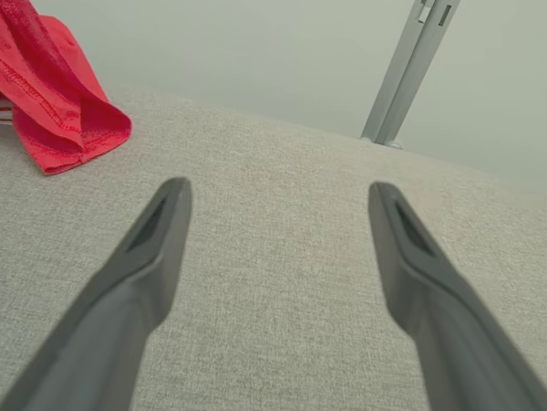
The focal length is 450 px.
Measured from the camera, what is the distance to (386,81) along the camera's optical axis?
712mm

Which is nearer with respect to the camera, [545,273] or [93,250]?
[93,250]

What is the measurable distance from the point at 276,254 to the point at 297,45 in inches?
17.72

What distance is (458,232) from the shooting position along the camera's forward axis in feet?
1.197

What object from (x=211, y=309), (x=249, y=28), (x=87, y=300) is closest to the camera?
(x=87, y=300)

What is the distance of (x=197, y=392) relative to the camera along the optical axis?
20.7cm

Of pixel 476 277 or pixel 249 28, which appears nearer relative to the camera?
pixel 476 277

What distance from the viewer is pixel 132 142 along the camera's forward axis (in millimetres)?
344

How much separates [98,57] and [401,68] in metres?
0.456

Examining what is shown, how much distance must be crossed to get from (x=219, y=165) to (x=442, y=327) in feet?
0.940

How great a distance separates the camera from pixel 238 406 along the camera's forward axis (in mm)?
207

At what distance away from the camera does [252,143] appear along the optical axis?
0.400 metres

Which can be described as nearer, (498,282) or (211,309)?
(211,309)

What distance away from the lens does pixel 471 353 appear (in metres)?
0.072

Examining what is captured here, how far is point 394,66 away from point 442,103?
0.376ft

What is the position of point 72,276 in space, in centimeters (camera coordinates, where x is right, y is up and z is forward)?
(-10.6, -3.7, 23.6)

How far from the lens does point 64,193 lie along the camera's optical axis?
0.281m

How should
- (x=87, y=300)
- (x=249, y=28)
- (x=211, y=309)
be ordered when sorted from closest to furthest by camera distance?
(x=87, y=300)
(x=211, y=309)
(x=249, y=28)

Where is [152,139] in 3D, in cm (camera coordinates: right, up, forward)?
(-9.8, 5.3, 35.7)

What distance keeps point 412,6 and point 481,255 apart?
1.455 ft

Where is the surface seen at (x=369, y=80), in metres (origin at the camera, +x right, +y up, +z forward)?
(0.154, 0.200, 0.709)

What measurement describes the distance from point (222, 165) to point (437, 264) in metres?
0.278

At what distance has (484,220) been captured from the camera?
15.58 inches
